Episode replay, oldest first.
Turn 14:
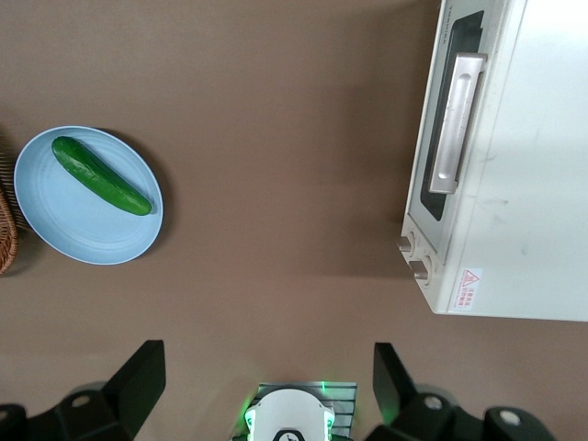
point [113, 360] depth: 0.700 m
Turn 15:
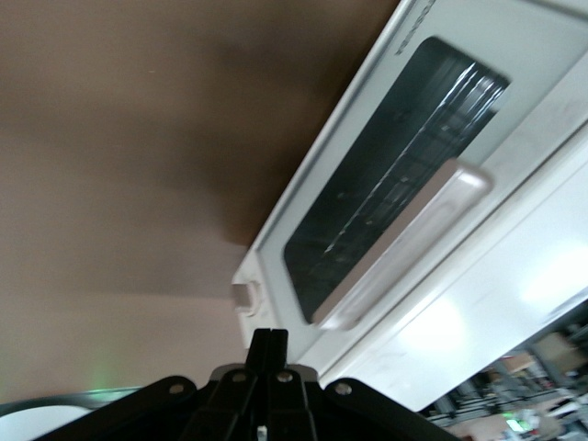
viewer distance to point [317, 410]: 0.099 m
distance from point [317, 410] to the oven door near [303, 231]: 0.240 m
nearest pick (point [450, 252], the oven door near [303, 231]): point [450, 252]
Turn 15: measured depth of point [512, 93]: 0.182 m
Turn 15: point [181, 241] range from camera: 0.396 m
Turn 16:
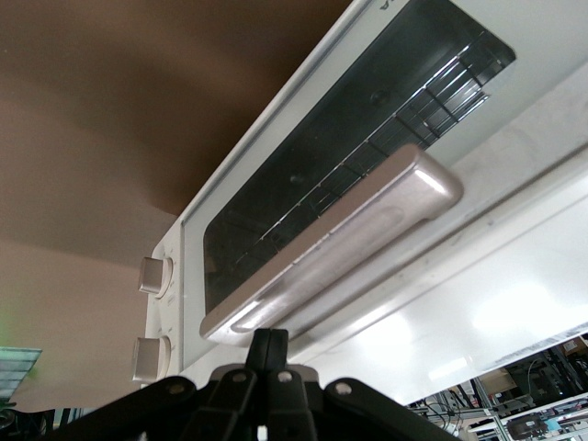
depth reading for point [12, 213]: 0.323 m
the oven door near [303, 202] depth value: 0.238 m
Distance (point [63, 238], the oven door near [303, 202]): 0.275 m
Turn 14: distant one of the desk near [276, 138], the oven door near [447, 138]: the desk
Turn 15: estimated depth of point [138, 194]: 0.336 m
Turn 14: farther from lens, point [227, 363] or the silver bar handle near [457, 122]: point [227, 363]
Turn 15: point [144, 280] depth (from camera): 0.421 m
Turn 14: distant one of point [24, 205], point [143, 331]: point [143, 331]
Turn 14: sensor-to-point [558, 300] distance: 0.396 m
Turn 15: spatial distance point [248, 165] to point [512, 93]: 0.236 m
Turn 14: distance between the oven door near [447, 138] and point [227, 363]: 0.586 m
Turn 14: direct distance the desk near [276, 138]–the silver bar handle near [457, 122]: 0.270 m
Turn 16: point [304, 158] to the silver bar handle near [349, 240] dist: 0.109 m
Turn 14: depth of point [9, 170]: 0.544 m
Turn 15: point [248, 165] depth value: 0.354 m
